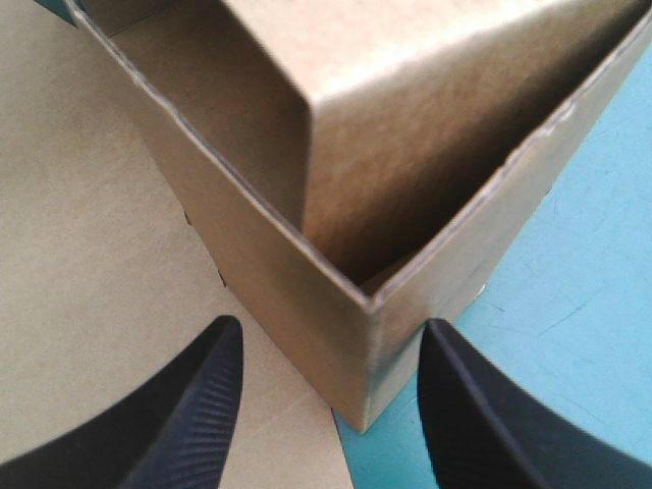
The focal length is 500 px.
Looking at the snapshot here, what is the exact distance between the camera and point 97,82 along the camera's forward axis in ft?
1.095

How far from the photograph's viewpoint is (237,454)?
23.3 cm

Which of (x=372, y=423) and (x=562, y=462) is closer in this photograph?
(x=562, y=462)

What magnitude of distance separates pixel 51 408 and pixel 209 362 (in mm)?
202

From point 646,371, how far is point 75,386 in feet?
0.894

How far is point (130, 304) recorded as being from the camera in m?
0.268

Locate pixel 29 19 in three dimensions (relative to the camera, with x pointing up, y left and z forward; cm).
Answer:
(14.5, 21.3, 36.5)

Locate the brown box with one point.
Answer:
[408,133]

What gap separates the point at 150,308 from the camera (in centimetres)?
26.6

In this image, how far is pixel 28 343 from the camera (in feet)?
0.865

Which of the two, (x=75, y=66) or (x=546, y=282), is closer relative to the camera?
(x=546, y=282)

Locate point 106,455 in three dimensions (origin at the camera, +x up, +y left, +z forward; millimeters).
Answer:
(-30, 28, 65)

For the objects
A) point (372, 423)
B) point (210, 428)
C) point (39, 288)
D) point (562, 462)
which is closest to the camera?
point (562, 462)

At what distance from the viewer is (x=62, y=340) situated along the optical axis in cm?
26.3

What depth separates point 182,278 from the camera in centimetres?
27.1

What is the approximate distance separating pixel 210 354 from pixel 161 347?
175 mm

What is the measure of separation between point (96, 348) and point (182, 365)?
193 mm

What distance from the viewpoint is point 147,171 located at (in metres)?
0.302
